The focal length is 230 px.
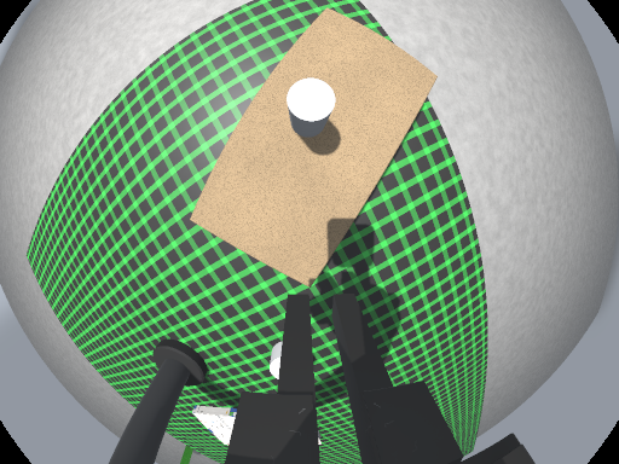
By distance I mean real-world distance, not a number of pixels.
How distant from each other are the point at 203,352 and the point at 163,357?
68 millimetres

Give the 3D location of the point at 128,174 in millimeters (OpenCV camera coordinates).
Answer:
(-221, -70, 208)

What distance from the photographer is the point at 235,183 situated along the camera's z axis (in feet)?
0.550

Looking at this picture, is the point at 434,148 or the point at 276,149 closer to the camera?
the point at 276,149

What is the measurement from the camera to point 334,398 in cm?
30.5

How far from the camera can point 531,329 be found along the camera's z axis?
1167 millimetres

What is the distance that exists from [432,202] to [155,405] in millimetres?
409

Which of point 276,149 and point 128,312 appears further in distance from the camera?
point 128,312

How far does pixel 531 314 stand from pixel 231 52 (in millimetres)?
2302

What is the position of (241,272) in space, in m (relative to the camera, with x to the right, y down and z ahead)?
(-0.077, 0.045, 0.242)

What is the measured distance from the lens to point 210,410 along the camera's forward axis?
0.301 meters

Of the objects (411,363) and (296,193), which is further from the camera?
(411,363)

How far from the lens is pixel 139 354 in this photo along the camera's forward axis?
275 millimetres

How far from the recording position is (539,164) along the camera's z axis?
2.712 feet

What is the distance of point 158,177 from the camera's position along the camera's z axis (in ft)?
0.694

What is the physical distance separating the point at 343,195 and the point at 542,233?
1727 mm

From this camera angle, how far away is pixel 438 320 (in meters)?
0.274
